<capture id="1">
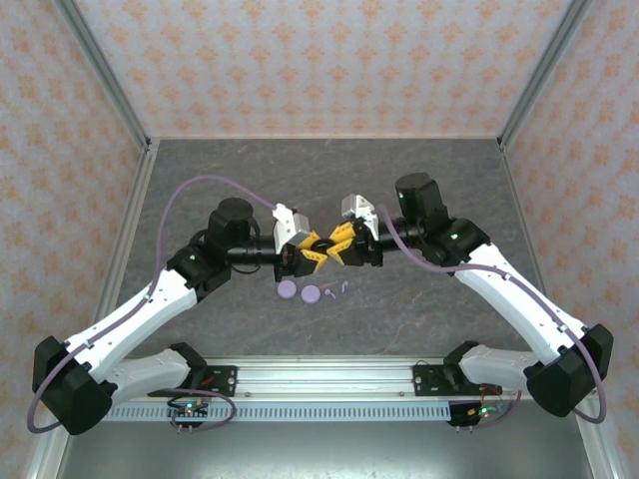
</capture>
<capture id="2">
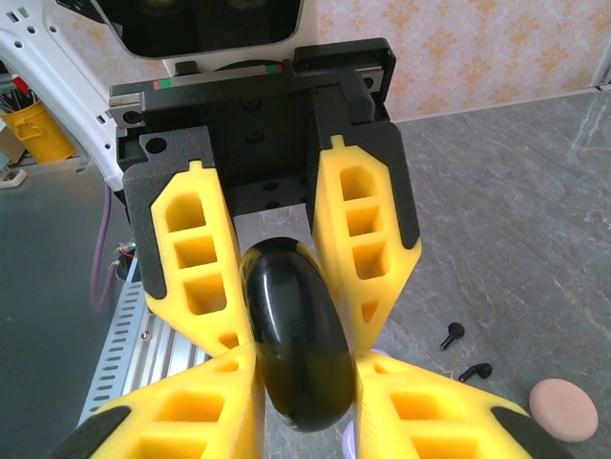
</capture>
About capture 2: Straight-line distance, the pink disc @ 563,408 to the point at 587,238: 22.7 cm.
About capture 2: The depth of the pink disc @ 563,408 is 31.2 cm.
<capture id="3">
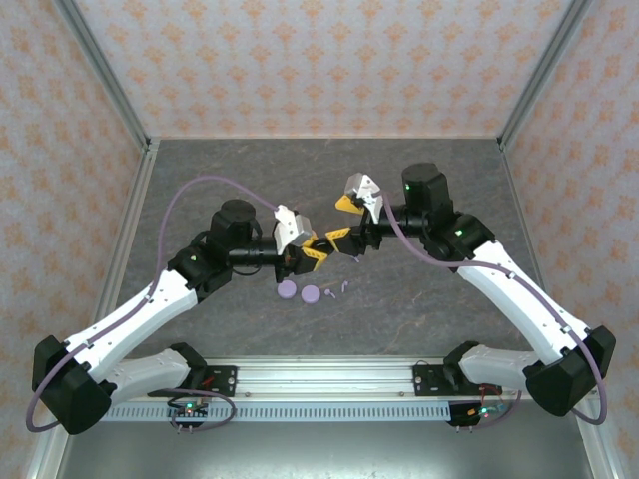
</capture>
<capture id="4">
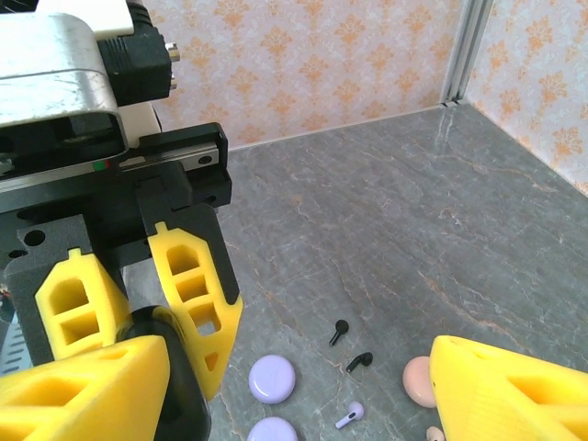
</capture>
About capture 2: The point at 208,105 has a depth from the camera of 11.3 cm.
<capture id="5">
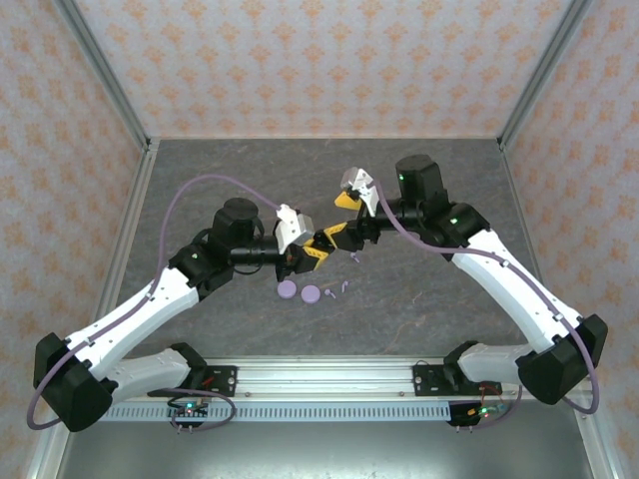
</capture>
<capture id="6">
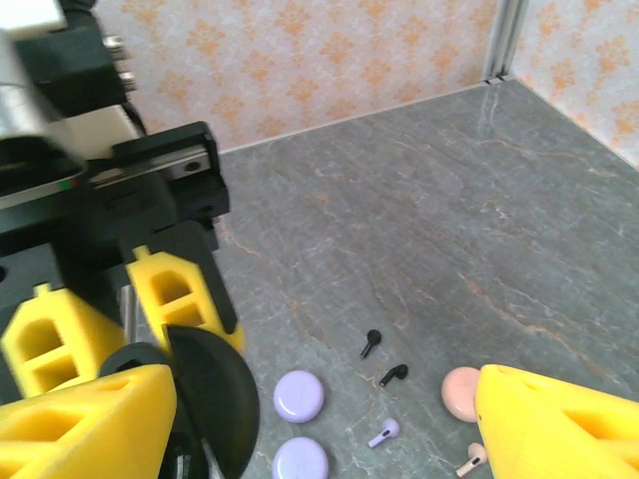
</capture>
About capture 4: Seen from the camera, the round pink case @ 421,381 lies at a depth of 36.2 cm.
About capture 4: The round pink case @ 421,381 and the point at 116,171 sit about 35.2 cm from each other.
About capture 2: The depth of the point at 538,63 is 69.4 cm.
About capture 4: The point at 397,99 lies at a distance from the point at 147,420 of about 84.2 cm.
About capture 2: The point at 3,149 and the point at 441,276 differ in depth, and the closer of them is the point at 441,276.
